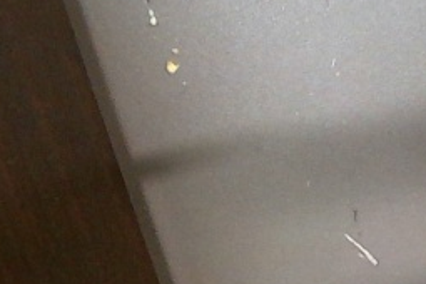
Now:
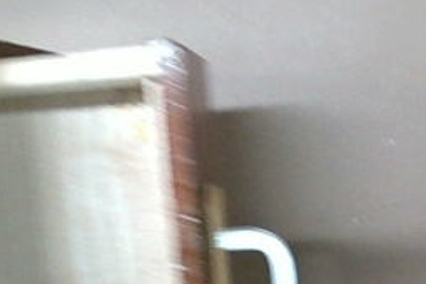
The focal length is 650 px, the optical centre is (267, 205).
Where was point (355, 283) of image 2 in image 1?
out of view
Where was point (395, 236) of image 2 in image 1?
out of view
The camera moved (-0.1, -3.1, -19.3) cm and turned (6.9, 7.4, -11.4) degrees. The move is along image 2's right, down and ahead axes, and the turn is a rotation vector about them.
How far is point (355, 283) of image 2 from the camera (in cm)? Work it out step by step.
Match in image 1: out of view, so can't triangulate
Depth: about 43.3 cm
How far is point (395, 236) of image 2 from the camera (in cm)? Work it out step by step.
Match in image 1: out of view, so can't triangulate
Depth: about 42.6 cm
